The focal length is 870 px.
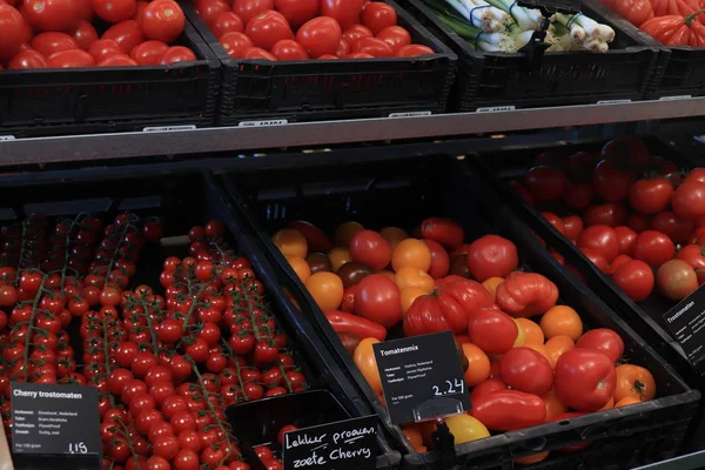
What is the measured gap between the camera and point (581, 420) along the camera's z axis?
193 cm

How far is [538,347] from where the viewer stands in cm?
226

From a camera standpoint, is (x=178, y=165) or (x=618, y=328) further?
(x=178, y=165)

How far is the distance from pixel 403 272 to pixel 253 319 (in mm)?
514

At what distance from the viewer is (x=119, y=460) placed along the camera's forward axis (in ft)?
5.98

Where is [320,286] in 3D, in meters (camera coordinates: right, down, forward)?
(-0.09, 0.14, 2.38)

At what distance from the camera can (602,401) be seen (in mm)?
2041

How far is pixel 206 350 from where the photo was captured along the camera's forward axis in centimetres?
213

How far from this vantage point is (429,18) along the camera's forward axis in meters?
2.43

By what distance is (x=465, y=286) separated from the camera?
2221mm

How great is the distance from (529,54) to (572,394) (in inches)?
32.9

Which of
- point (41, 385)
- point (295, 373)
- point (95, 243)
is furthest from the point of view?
point (95, 243)

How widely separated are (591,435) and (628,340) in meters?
0.38

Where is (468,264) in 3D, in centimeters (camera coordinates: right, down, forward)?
(35, 9, 260)

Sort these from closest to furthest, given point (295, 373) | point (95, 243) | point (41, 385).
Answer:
1. point (41, 385)
2. point (295, 373)
3. point (95, 243)

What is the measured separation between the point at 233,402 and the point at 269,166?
35.9 inches

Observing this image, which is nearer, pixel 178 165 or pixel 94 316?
pixel 94 316

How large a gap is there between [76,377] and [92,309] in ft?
1.23

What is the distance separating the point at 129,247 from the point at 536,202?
135cm

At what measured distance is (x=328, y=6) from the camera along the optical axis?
2.27m

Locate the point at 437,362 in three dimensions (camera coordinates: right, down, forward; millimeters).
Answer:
(176, 264, 1796)

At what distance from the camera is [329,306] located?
238 centimetres

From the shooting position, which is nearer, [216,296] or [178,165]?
[216,296]
